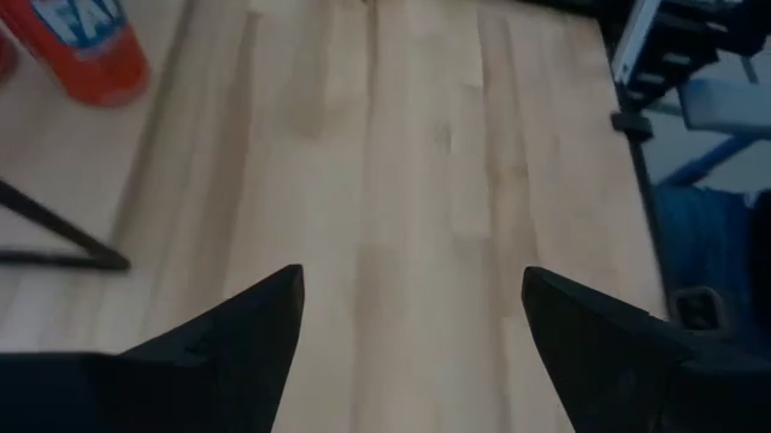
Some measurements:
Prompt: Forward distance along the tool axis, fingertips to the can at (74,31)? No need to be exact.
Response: 165 mm

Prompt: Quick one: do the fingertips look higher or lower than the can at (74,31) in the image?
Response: lower

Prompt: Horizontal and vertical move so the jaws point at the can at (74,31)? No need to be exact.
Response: 203 mm to the left, 83 mm up

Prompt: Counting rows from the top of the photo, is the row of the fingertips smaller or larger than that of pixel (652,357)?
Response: smaller

